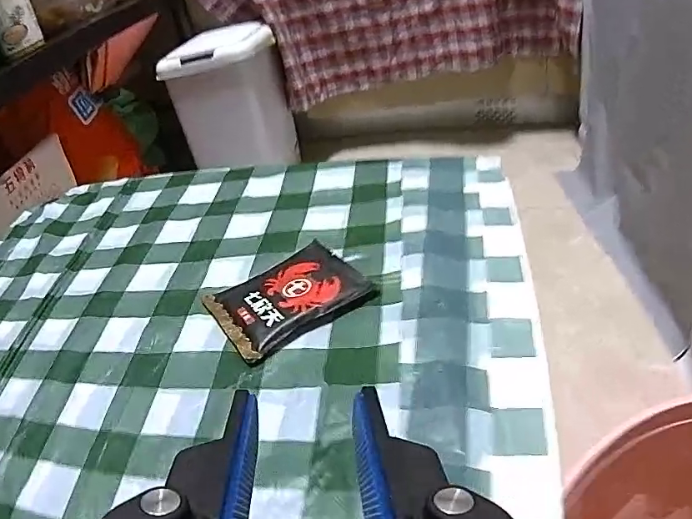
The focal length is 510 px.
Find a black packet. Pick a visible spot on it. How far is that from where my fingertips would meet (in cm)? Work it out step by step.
Where the fingertips would meet: pixel (305, 423), depth: about 12.9 cm
Black packet: pixel (313, 286), depth: about 31.0 cm
Ahead = object depth - fingertip depth = 31.0 - 12.9 = 18.1 cm
Right of the fingertips: about 0.6 cm
Down from the fingertips: about -3.4 cm
Total distance = sqrt(ahead^2 + right^2 + down^2) = sqrt(18.1^2 + 0.6^2 + (-3.4)^2) = 18.4 cm
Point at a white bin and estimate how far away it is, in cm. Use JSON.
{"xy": [225, 79], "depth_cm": 84.1}
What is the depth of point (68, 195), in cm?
52.6
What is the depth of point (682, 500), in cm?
24.7
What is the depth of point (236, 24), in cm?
98.3
